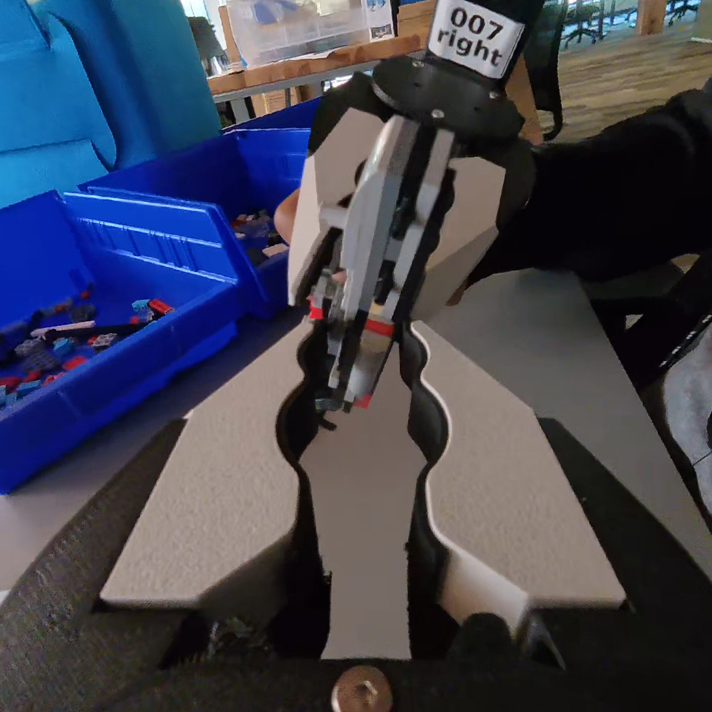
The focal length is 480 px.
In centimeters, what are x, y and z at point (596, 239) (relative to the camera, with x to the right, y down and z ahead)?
(17.5, -8.4, 35.0)

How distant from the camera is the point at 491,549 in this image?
0.07 m

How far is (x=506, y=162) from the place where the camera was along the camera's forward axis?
0.21 metres

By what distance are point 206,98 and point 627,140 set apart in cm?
64.9

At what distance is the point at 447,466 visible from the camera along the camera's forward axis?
82 mm

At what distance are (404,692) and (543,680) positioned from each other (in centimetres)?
1.5

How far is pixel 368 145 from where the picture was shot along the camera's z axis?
0.20 meters

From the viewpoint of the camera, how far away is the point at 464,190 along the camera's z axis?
19.1 cm

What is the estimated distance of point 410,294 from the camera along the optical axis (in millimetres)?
131

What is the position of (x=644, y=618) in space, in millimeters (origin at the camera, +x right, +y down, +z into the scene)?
(37, 33, 59)

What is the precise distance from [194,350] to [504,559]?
32.0 cm

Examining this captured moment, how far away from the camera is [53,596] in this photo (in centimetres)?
6.3

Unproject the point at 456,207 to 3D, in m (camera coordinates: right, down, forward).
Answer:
(0.038, -0.056, 0.184)

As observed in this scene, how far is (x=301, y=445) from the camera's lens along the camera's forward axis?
10.8 centimetres

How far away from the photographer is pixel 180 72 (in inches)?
26.14
